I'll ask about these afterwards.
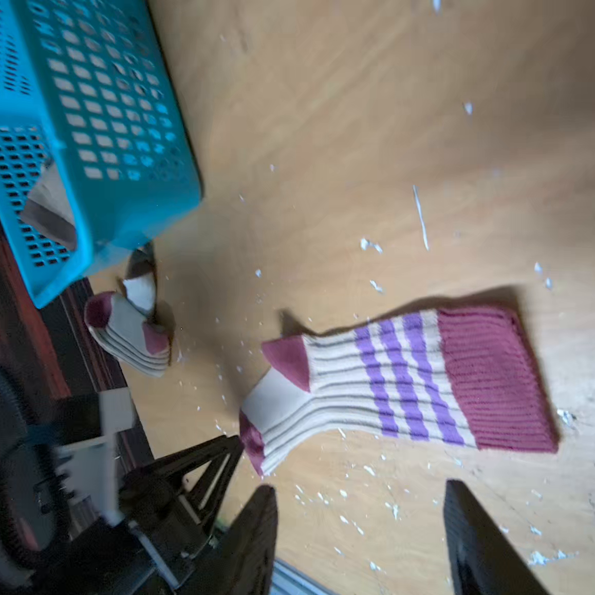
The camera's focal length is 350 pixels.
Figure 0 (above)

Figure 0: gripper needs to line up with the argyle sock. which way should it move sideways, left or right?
Right.
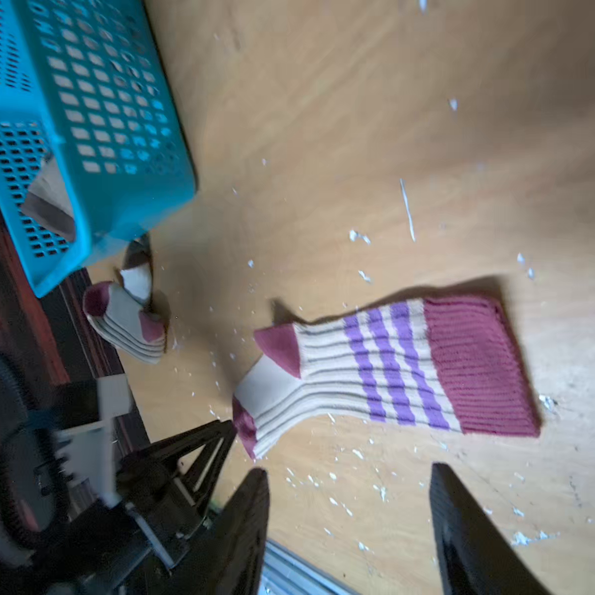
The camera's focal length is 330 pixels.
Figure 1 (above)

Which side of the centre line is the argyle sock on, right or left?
Right.
